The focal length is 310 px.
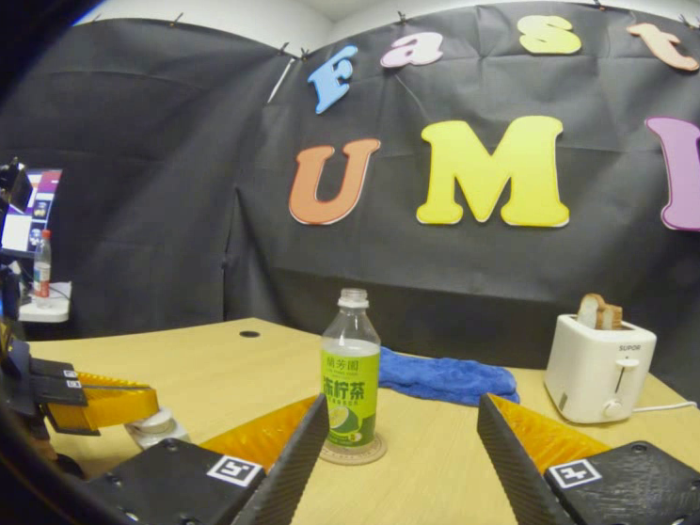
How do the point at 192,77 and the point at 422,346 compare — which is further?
the point at 192,77

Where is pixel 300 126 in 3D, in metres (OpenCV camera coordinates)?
(-0.224, -0.621, 1.109)

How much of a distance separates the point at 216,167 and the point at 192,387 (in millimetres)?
1127

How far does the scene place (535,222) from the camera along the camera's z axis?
0.534 metres

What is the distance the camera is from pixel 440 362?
0.559 metres

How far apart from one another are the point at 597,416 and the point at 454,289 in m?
0.425

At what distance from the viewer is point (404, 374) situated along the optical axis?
502 millimetres

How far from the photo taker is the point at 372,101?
35.66 inches

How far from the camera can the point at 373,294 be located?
751 mm

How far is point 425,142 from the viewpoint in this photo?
738mm

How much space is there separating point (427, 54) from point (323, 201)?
0.722 metres

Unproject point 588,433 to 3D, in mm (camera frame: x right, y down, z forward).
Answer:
(303, 266, 244)

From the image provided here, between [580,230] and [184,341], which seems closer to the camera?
[580,230]

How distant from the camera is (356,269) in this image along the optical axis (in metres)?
0.796

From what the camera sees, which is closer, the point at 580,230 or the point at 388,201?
the point at 580,230

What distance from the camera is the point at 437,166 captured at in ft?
2.306

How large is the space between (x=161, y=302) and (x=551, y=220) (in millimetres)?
1343
